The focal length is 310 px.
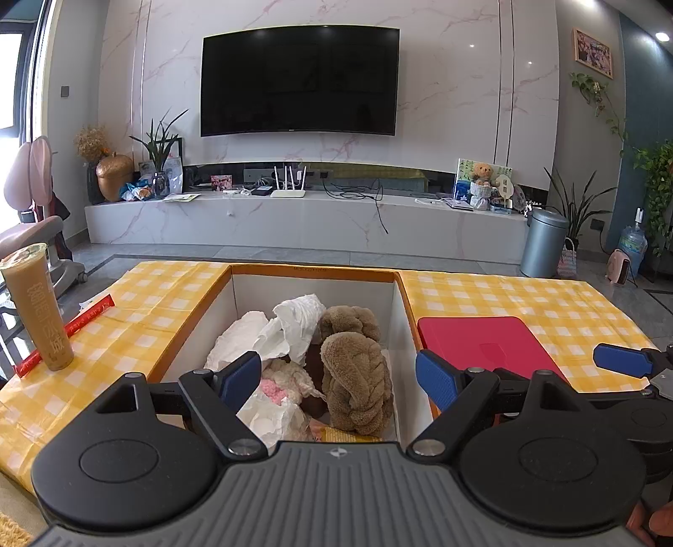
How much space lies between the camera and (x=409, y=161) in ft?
5.809

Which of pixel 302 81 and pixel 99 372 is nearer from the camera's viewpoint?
pixel 99 372

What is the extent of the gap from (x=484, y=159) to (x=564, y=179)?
0.665m

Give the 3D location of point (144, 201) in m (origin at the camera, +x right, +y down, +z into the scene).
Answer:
(-1.265, -0.517, 1.734)

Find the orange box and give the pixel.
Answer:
(313, 270)

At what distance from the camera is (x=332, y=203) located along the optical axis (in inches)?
65.69

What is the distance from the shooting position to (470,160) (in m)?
1.723

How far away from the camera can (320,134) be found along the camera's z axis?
68.18 inches

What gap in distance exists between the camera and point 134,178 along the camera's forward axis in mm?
1832

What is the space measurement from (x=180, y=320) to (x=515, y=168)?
2033 millimetres

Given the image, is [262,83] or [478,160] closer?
[262,83]

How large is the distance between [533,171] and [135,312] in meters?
2.194

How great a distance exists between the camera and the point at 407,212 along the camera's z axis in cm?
165.8

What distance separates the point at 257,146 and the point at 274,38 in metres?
0.694

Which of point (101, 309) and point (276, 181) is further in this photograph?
point (276, 181)

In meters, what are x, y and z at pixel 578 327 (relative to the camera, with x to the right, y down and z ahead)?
(0.446, 0.086, 0.458)

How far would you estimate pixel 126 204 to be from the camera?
172.9 centimetres

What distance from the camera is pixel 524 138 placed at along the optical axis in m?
1.613
